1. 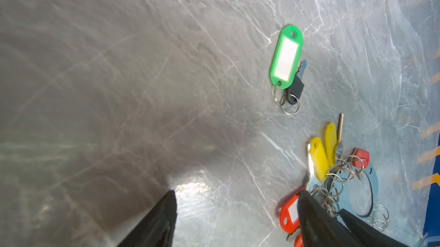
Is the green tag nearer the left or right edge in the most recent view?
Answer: right
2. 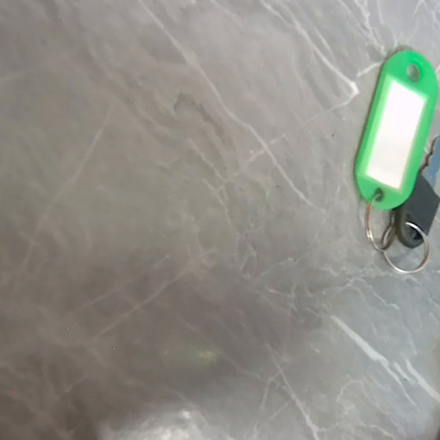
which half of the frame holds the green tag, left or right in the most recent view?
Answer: right
